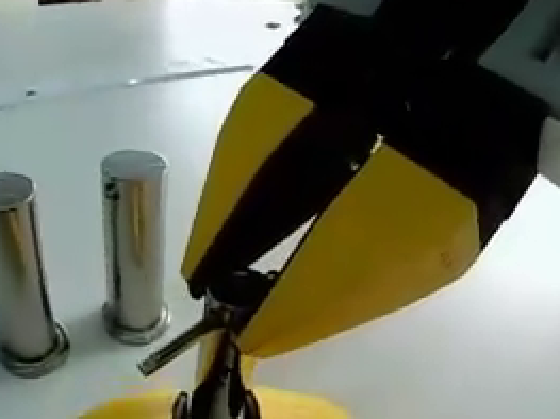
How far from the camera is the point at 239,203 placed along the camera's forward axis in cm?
9.2

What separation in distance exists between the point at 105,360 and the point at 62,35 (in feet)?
1.842

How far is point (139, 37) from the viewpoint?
0.571 m

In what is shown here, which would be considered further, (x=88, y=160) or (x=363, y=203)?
(x=88, y=160)

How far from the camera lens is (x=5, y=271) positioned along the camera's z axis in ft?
0.345

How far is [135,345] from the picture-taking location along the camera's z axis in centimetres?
14.7

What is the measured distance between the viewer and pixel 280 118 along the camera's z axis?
92 millimetres

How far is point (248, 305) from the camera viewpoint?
0.288ft

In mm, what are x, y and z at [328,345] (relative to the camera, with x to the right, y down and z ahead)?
(20, 51, 166)

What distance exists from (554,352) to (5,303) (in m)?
0.226

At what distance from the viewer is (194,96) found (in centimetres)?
38.2

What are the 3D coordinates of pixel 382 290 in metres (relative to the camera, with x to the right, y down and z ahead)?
(0.017, 0.013, 0.074)

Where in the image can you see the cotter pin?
(182, 343)

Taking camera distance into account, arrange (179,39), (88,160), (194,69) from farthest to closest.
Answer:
(179,39), (194,69), (88,160)

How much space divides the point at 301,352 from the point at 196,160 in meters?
0.154

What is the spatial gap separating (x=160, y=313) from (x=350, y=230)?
0.334ft

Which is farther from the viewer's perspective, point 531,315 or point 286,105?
point 531,315

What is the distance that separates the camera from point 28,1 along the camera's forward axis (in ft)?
7.133
